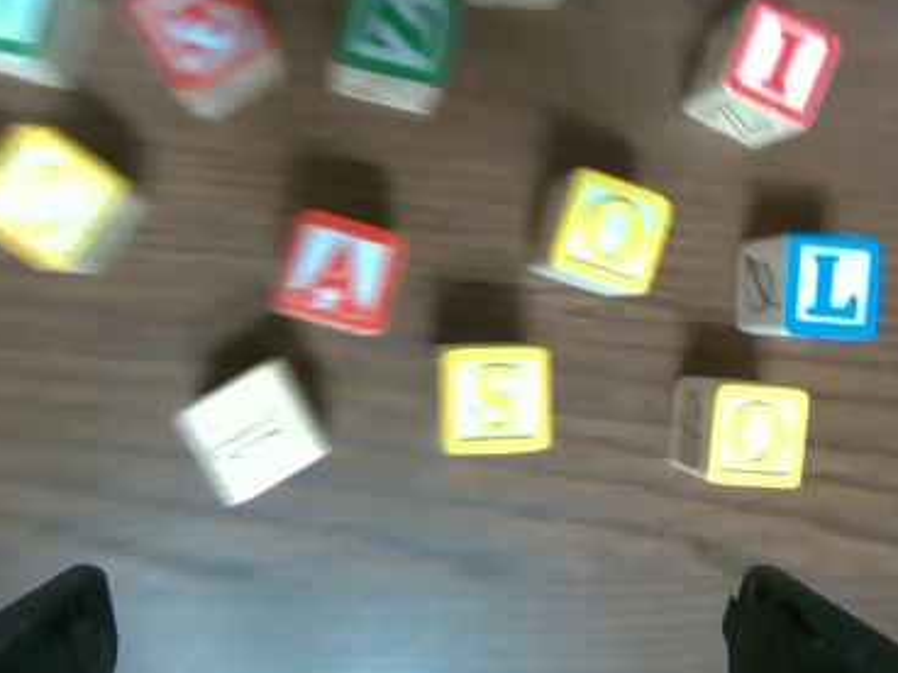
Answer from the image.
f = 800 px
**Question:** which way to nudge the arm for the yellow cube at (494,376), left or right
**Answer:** Right

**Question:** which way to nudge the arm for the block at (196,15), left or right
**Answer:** Left

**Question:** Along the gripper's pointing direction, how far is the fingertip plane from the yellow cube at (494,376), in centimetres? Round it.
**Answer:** 13 cm

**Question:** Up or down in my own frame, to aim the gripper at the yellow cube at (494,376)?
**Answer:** Down

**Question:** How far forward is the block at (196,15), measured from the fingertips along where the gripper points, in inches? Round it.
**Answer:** 6 in

